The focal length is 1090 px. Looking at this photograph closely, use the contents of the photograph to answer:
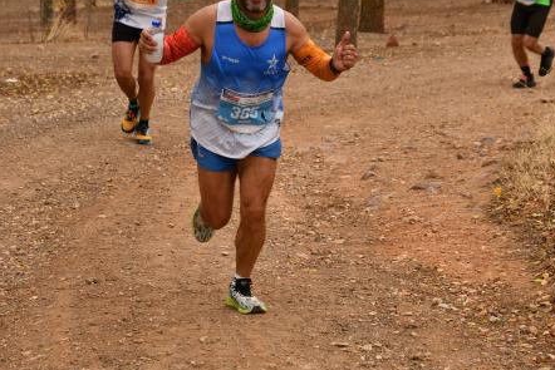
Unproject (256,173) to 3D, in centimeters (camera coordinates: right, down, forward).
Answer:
(-11, -6, 594)

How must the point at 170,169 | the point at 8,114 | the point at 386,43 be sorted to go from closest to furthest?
the point at 170,169 → the point at 8,114 → the point at 386,43

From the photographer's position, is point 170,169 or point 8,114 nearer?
point 170,169

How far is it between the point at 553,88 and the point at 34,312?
8.76 m

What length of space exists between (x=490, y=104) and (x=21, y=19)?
18.7m

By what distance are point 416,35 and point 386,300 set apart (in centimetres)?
1471

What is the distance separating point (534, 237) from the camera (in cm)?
766

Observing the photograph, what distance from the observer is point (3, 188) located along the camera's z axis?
29.6ft

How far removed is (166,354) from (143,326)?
468mm

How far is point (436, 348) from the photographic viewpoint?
587cm

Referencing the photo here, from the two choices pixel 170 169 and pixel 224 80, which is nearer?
pixel 224 80

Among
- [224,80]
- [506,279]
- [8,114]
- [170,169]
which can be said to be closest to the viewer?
[224,80]

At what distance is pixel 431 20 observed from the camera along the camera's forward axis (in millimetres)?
23971

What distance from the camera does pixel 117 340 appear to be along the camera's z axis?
227 inches

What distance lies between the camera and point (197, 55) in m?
18.0

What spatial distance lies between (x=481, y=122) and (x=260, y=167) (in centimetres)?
598

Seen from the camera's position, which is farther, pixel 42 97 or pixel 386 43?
pixel 386 43

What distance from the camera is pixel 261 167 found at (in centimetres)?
596

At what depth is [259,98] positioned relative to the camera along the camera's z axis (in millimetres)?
5906

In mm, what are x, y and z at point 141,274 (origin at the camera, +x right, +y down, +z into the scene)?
(-868, 568, 6920)

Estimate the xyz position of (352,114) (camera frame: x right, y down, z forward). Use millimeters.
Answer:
(861, -811, 12532)

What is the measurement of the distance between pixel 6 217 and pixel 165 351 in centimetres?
311

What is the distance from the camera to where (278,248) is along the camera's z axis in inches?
303
